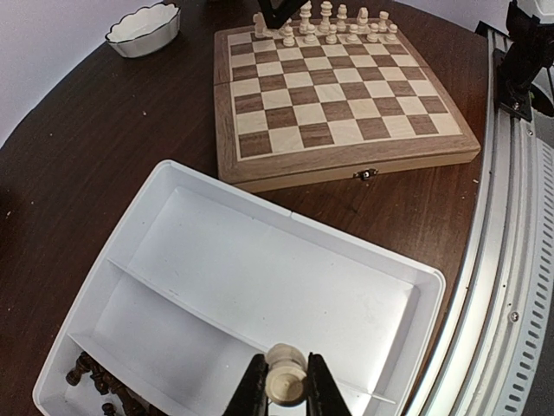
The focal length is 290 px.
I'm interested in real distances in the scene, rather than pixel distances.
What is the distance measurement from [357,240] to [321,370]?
0.481ft

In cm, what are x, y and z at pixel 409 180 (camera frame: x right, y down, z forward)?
(12.9, -3.8, 28.4)

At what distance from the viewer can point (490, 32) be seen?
0.445m

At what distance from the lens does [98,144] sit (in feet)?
1.059

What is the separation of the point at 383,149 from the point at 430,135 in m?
0.063

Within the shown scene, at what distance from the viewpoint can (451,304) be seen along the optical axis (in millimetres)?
228

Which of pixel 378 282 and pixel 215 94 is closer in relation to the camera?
pixel 378 282

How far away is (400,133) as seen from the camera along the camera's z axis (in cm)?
28.0

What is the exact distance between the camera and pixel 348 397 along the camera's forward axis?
19.9cm

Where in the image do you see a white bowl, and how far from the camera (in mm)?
[143, 28], 435 mm

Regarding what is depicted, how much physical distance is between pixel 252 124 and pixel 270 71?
0.091 metres

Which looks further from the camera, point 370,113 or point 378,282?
point 370,113

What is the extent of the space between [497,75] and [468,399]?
475 mm

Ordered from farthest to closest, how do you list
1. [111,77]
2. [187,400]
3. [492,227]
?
[111,77]
[492,227]
[187,400]

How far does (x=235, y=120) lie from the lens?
0.291m

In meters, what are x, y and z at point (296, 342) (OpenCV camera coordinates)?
(0.009, 0.101, 0.220)

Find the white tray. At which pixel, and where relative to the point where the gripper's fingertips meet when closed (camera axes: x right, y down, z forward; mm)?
(260, 260), offset (-23, -16, 157)

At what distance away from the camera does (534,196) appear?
269mm

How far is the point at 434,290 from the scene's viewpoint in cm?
20.4

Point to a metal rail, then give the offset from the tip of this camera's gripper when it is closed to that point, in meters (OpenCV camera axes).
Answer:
(519, 260), offset (0.248, -0.007, 0.145)
